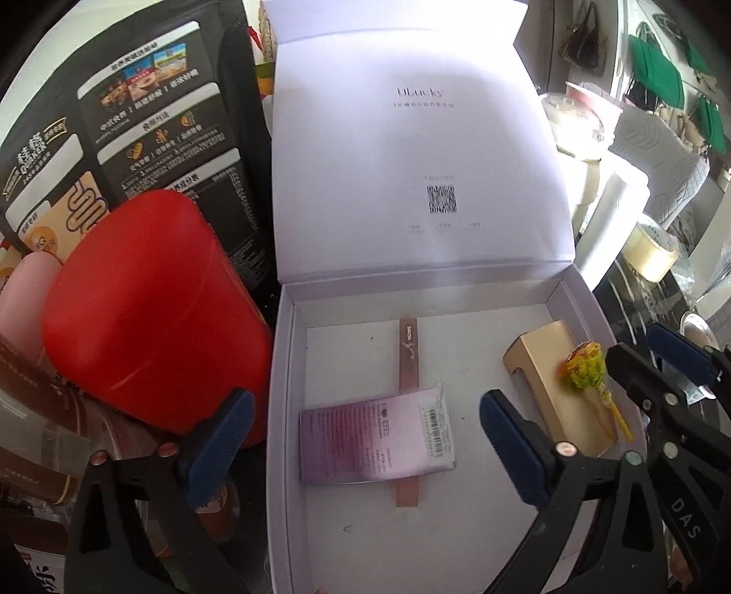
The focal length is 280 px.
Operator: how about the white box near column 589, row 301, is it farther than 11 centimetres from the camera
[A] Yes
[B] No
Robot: A
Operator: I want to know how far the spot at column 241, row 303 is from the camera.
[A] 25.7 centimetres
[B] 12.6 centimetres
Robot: B
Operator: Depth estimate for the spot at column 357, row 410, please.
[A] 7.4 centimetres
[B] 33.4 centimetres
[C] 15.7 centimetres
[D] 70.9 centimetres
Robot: C
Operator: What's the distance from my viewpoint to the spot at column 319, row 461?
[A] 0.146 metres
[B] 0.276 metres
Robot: A
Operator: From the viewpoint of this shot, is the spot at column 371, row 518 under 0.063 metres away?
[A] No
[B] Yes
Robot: A
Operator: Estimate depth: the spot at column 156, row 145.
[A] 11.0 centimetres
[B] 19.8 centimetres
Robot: A
